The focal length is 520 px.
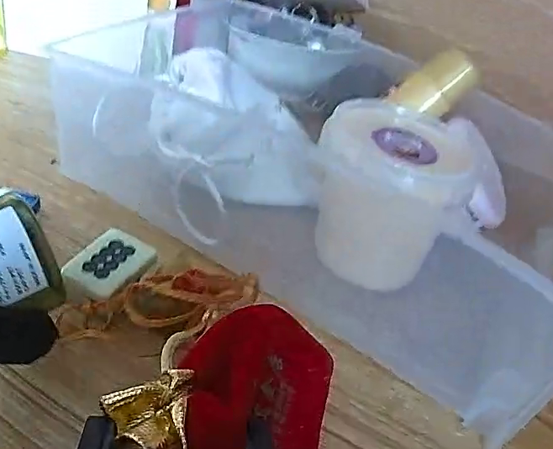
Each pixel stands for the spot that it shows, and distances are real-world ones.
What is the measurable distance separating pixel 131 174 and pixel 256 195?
7.0 cm

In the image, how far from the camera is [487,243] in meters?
0.153

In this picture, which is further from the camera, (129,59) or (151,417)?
(129,59)

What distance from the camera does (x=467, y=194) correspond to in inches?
7.73

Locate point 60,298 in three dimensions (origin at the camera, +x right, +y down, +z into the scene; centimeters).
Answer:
(-6.3, 2.1, 14.3)

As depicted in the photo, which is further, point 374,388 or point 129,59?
point 129,59

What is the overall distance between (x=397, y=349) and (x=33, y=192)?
0.191 meters

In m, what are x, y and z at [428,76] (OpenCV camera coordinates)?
(0.079, -0.076, 0.251)

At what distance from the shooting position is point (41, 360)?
170 millimetres

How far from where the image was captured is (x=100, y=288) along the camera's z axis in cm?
18.3

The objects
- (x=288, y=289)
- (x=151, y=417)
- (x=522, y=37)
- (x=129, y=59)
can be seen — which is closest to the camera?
(x=151, y=417)

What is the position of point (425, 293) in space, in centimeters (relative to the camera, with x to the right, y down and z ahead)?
(5.1, 2.2, 17.2)

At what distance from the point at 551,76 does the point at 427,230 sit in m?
0.287

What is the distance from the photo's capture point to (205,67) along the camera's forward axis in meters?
0.246

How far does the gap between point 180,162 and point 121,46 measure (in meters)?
0.100

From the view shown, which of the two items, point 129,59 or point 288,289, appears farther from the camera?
point 129,59

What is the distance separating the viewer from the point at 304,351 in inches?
5.30

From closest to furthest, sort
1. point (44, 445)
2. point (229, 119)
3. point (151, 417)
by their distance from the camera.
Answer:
point (151, 417)
point (44, 445)
point (229, 119)

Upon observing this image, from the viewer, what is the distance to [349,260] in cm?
18.6

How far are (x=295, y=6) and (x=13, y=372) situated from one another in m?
0.308

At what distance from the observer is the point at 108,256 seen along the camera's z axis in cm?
19.8

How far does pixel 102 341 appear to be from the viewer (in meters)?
0.183

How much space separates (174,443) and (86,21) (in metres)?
0.351
